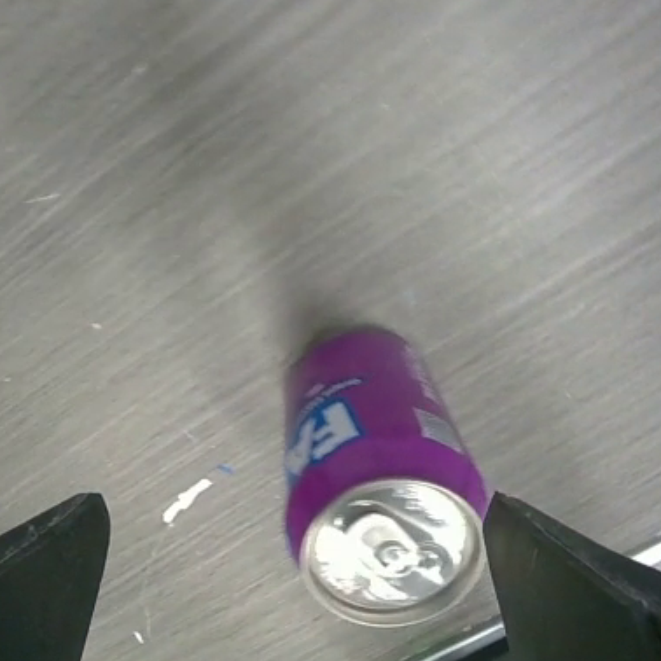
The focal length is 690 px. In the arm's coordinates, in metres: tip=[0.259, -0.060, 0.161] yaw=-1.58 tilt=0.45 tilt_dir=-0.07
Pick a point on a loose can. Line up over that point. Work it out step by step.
Loose can: at (380, 480)
Going straight down, the gripper lands at: (288, 319)
Gap right in the picture ~ 0.025 m
Gap up in the picture ~ -0.015 m
Picture right, in the arm's axes = (cos(yaw), sin(yaw)) = (cos(-1.58), sin(-1.58)) = (-0.009, -1.000)
Picture up, in the arm's axes = (-sin(yaw), cos(yaw)) = (1.000, -0.009)
Move = gap right * picture right + gap up * picture up = 0.025 * (-0.009, -1.000) + (-0.015) * (1.000, -0.009) = (-0.015, -0.025) m
Goal = tip + move = (0.259, -0.060) + (-0.015, -0.025) = (0.244, -0.085) m
Length of the move = sqrt((-0.015)**2 + (-0.025)**2) = 0.029 m
Lined up to begin with (within 0.02 m)? 0.029 >= 0.02, so no
